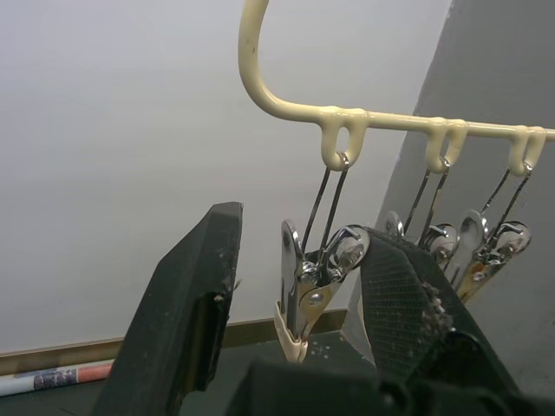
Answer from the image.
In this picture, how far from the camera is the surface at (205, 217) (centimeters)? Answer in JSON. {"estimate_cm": 8.5}
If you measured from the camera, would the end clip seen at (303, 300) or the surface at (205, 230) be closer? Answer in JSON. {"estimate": "surface at (205, 230)"}
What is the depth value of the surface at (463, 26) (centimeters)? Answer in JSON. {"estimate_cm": 75.8}
